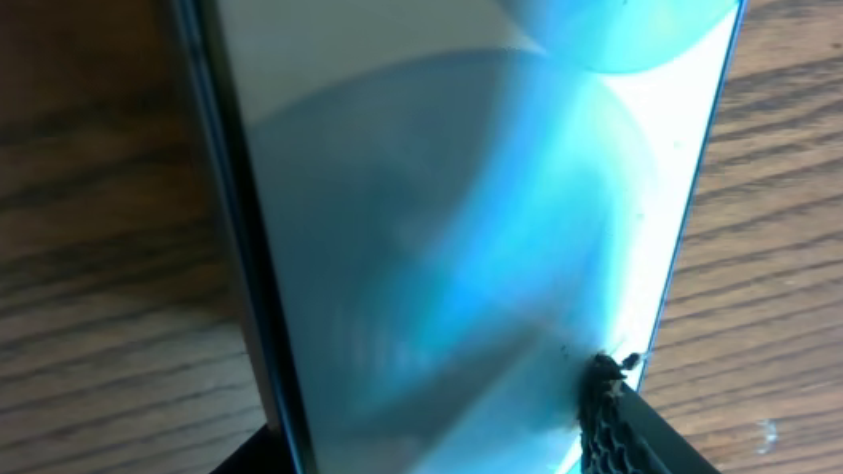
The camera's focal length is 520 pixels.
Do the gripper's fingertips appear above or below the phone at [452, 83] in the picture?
below
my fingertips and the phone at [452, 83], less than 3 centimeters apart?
no
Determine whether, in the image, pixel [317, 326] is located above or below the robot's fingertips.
above
